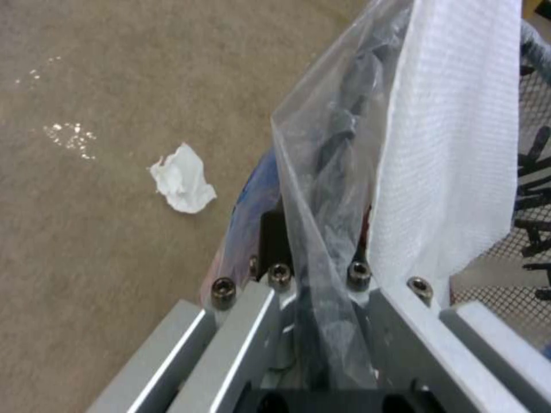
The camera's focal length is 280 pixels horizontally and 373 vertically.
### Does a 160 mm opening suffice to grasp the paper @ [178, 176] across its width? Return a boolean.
True

